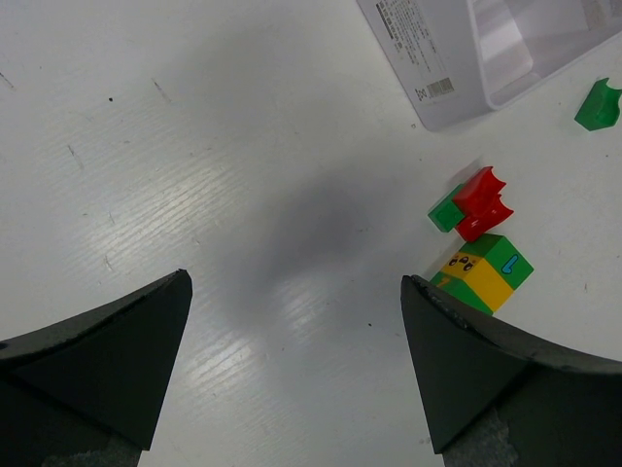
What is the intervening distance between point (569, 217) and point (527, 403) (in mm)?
261

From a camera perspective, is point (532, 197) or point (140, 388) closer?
point (140, 388)

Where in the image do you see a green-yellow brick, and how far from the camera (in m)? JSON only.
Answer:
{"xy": [485, 273], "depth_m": 0.235}

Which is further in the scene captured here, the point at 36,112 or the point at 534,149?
the point at 534,149

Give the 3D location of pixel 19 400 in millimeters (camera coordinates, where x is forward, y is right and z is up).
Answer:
(63, -49, -28)

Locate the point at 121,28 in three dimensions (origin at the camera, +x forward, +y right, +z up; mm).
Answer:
(222, -111, 122)

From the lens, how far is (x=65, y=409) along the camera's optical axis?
7.5cm

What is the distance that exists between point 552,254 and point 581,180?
0.057 metres

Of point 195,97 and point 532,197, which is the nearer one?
point 195,97

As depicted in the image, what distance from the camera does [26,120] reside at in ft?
0.721

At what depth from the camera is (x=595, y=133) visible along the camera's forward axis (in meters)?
0.271

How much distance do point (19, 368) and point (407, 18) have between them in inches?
8.55

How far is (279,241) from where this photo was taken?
247mm

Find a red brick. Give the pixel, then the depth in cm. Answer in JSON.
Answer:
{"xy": [482, 200], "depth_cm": 24.2}

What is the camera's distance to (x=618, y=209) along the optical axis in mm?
279

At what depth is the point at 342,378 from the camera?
0.857 feet

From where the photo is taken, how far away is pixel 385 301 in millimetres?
260

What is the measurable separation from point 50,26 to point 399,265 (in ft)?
0.844

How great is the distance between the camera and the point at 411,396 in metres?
0.270
